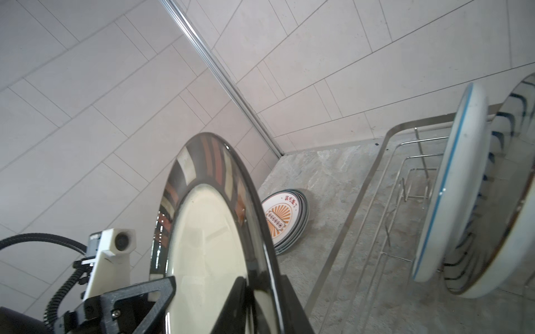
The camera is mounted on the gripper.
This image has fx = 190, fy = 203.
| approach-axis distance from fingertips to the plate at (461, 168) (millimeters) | 69 |
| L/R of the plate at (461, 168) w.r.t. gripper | right |
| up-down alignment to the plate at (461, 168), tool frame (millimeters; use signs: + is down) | -30 |
